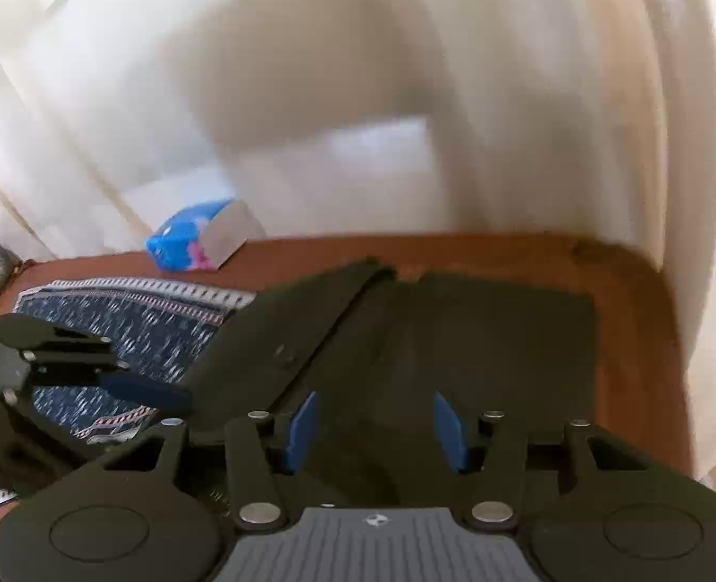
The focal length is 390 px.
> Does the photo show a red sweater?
No
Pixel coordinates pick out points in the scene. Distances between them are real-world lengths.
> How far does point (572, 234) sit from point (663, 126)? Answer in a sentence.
Point (572, 234) lies at a distance from point (663, 126) of about 15.9 cm.
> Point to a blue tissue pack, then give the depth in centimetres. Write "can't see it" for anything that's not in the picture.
(203, 239), 47.4 cm
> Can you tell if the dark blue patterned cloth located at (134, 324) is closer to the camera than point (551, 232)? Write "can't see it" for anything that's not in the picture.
No
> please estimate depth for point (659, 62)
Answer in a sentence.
Point (659, 62) appears at a camera distance of 18.9 cm.
